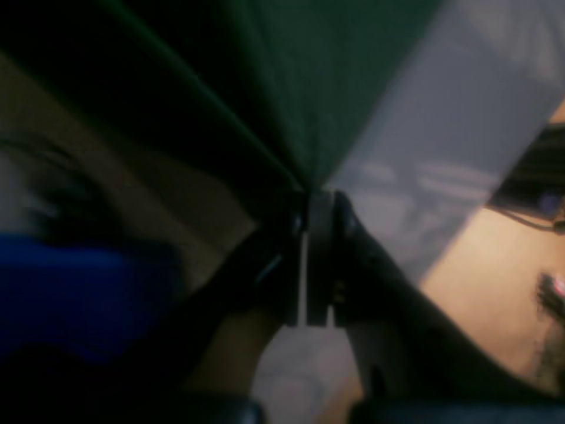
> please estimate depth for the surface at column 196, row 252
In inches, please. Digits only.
8.7
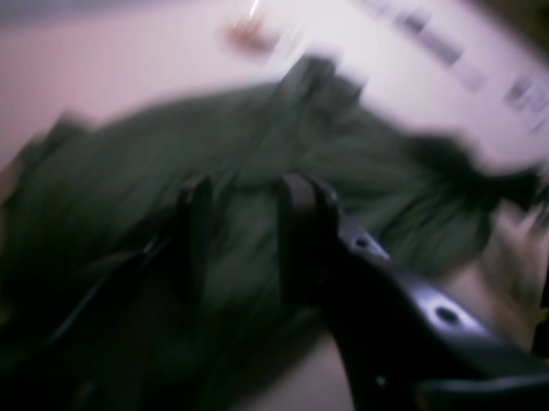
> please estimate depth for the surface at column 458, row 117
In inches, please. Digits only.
20.8
